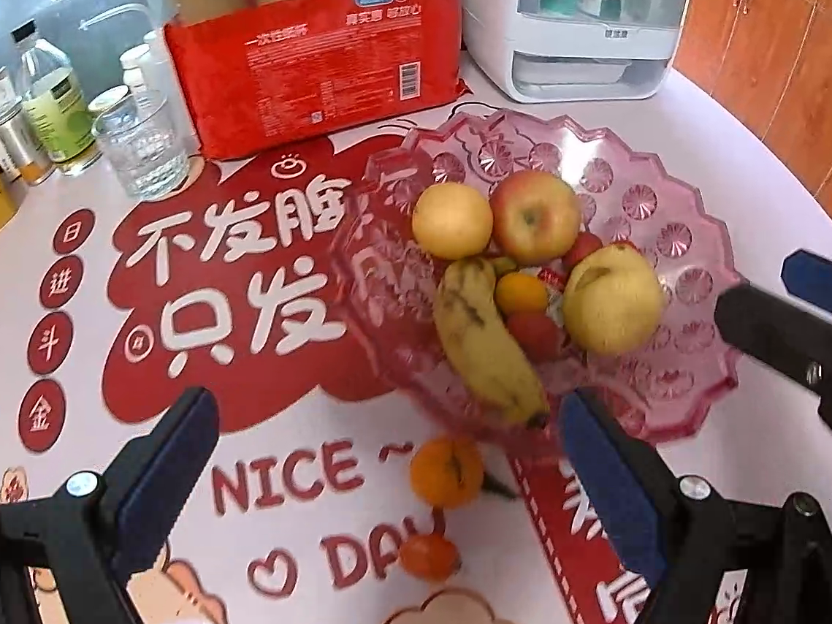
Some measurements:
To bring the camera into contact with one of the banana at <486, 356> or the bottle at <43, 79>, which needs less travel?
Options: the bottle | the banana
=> the banana
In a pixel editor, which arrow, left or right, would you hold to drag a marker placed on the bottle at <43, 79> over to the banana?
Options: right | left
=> right
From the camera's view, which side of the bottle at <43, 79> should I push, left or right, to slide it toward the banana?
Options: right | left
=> left
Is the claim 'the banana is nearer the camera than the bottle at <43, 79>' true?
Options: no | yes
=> yes
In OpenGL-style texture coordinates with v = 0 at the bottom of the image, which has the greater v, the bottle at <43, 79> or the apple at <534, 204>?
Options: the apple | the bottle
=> the bottle
